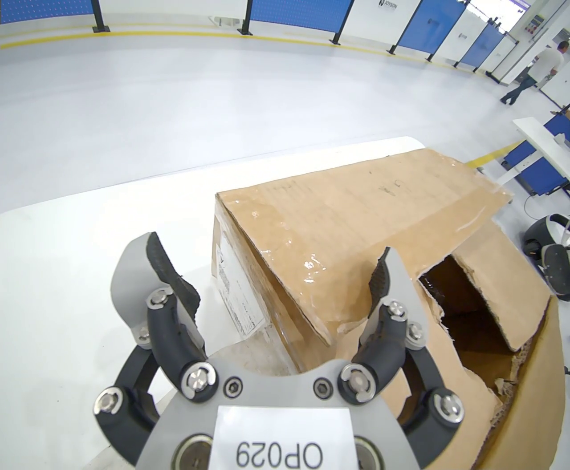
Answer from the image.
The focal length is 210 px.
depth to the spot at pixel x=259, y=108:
64 in
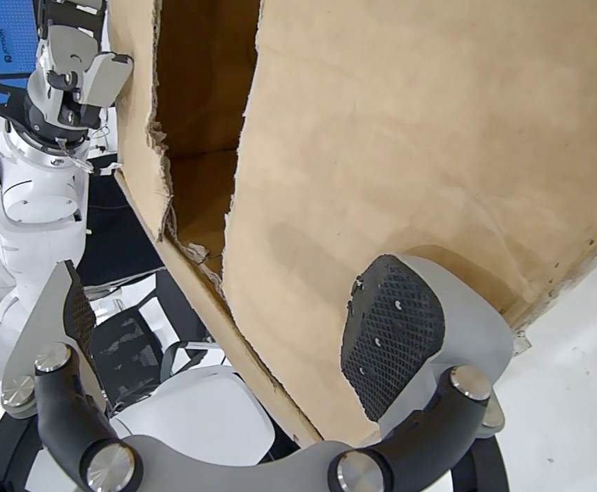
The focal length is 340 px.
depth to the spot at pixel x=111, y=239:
34 in
